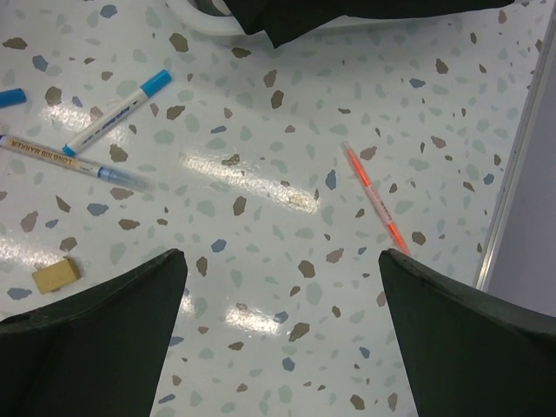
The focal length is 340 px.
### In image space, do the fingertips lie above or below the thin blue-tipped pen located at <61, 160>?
below

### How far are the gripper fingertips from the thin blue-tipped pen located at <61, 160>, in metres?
0.268 m

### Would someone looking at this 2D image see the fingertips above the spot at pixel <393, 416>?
yes

